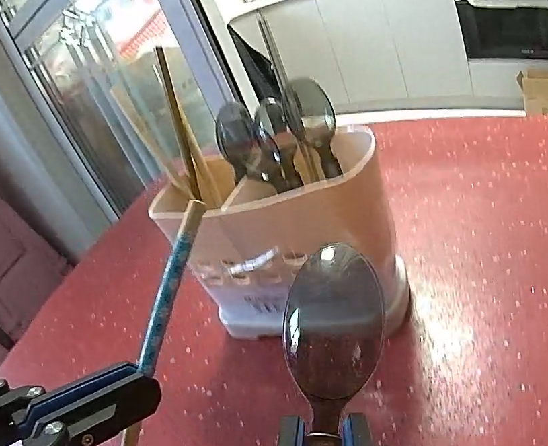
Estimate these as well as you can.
Query: What's the camera depth reading for the spot at <290, 184>? Tell me briefly.
Result: 29.1 centimetres, roughly.
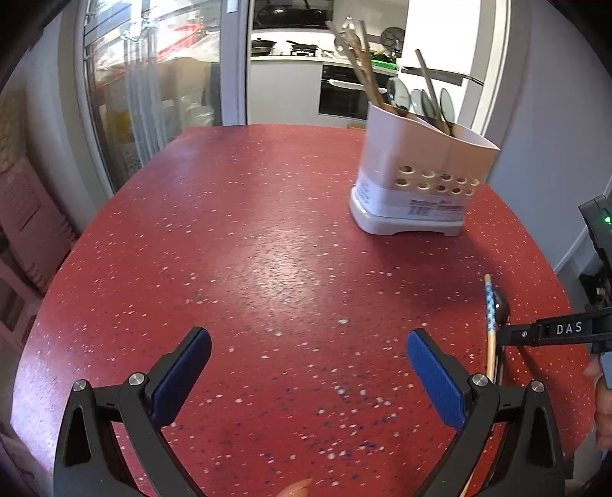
Query: What's the camera depth reading for the spot at <327, 220>? Tell me briefly.
Result: 27.1 centimetres, roughly.
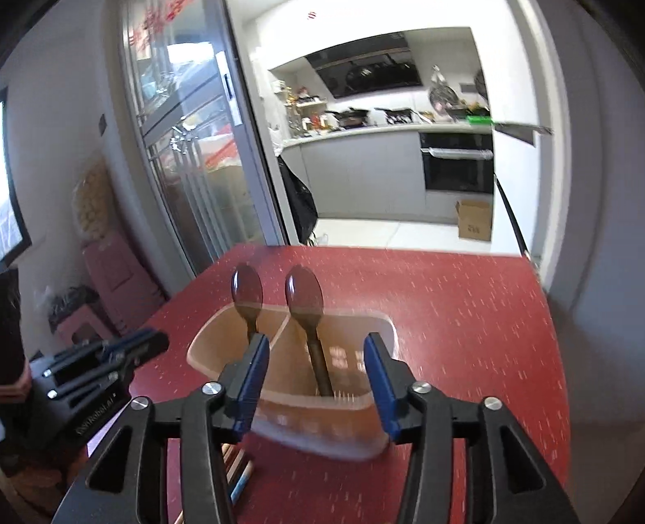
Query: What's the camera depth reading for the spot at <498, 129>? Tell me briefly.
Result: 79.1 centimetres, roughly.
